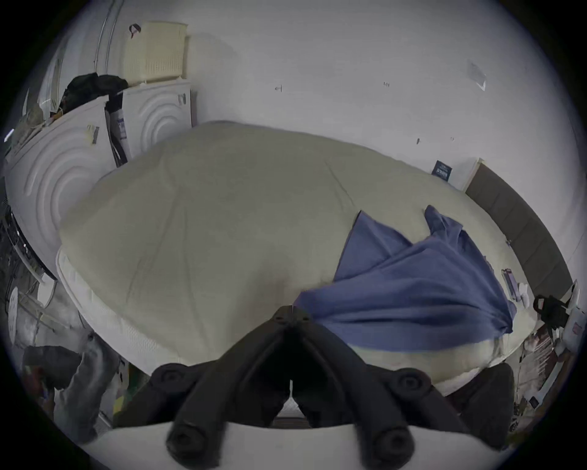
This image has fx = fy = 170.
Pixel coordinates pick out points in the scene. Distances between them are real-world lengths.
pixel x=227, y=311 to pixel x=182, y=218 straight line	206 mm
pixel x=427, y=298 to pixel x=147, y=239 straight line	508 mm
pixel x=347, y=237 to pixel x=190, y=188 straight line	369 mm
pixel x=147, y=239-pixel x=190, y=188 closer to camera	Pixel x=147, y=239
pixel x=427, y=298 camera distance	229 mm
camera range to pixel x=182, y=218	289 mm
range to pixel x=267, y=100	880 mm
